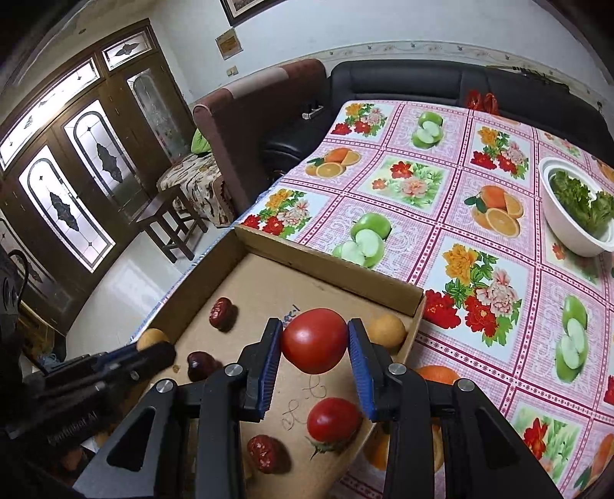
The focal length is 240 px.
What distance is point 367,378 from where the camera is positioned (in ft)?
0.247

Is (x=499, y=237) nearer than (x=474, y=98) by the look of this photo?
Yes

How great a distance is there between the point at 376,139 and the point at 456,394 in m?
0.373

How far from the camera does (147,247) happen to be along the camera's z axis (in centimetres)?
201.9

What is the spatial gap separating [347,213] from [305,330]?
7.34 inches

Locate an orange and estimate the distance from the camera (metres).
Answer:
[438,374], 0.144 metres

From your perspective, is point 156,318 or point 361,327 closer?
point 361,327

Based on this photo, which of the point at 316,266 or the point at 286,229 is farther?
the point at 286,229

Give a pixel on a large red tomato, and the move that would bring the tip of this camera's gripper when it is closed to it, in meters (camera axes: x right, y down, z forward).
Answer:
(315, 339), offset (0.000, -0.002, -0.024)

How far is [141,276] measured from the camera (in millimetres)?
1747

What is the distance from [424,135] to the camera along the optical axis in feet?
0.984

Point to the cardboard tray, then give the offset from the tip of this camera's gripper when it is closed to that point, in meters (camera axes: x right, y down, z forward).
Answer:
(329, 268), offset (0.012, -0.033, 0.066)

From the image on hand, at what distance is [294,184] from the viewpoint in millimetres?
332

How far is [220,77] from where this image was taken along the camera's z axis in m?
1.784

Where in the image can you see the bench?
(167, 213)

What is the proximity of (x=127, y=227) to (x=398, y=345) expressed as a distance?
313.2 centimetres

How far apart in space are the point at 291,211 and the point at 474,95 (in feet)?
3.782

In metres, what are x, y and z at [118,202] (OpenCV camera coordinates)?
(-2.296, -0.724, 2.012)

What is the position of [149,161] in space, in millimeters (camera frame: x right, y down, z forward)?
(-2006, -1255, 2167)

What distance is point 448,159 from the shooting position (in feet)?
0.898

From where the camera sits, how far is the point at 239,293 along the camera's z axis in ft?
0.764
